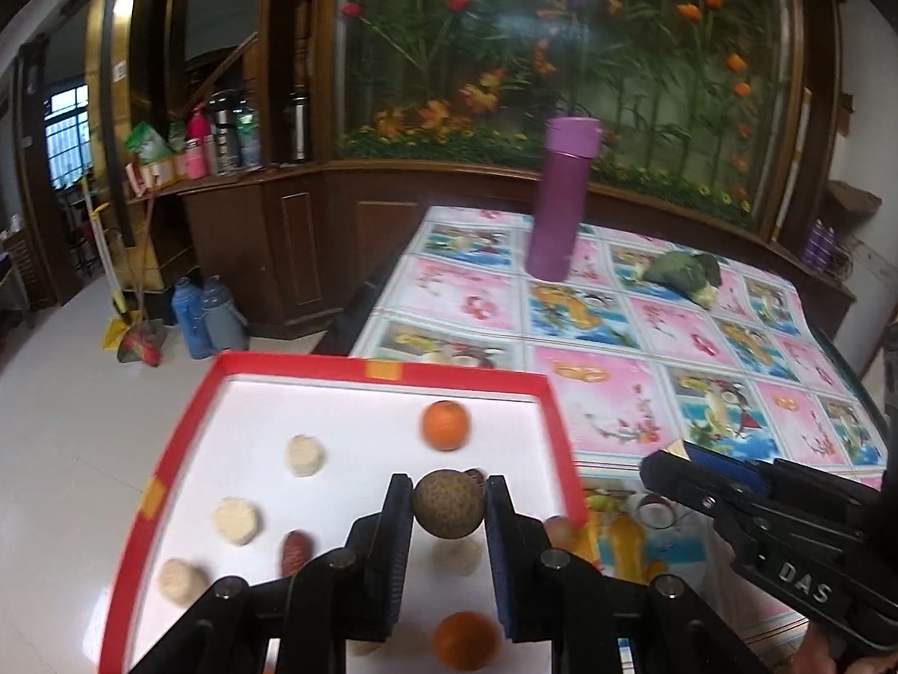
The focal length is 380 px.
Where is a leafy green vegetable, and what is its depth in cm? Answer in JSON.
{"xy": [688, 275], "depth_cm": 47.4}
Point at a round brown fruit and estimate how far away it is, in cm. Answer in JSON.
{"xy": [449, 504], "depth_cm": 11.3}
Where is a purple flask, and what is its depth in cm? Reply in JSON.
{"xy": [561, 201], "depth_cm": 41.0}
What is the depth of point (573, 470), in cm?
22.5
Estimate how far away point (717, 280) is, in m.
0.479
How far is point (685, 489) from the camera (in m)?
0.136
